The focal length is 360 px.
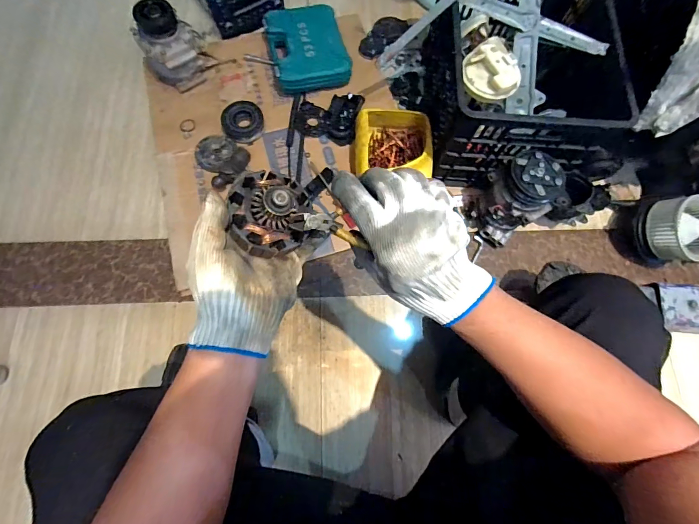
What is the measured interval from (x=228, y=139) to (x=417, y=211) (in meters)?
0.769

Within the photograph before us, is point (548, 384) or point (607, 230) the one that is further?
point (607, 230)

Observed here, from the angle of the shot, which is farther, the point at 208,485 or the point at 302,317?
the point at 302,317

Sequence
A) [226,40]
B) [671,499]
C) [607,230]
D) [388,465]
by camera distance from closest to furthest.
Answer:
[671,499], [388,465], [607,230], [226,40]

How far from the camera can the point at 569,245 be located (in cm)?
90.4

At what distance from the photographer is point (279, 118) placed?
37.95 inches

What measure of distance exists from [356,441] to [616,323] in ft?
1.839

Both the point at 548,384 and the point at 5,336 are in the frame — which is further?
the point at 5,336

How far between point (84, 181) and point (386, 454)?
38.04 inches

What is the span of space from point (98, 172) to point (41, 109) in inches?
11.88

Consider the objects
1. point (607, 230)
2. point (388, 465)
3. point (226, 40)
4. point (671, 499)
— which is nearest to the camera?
point (671, 499)

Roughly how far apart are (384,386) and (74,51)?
1.271 m

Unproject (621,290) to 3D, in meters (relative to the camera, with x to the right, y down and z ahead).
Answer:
(0.297, 0.031, 0.391)

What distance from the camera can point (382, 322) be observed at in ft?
2.715

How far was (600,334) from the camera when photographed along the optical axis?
0.375 metres

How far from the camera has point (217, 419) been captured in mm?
288

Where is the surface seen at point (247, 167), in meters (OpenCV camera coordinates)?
(-0.256, -0.239, 0.907)

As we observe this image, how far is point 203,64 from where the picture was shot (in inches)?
39.30

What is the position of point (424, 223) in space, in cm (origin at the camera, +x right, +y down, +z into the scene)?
(6.4, -3.3, 30.5)

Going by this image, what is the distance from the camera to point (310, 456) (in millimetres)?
749

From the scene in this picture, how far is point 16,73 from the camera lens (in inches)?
40.96

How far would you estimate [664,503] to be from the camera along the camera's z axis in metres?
0.256

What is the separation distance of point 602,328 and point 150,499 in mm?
431
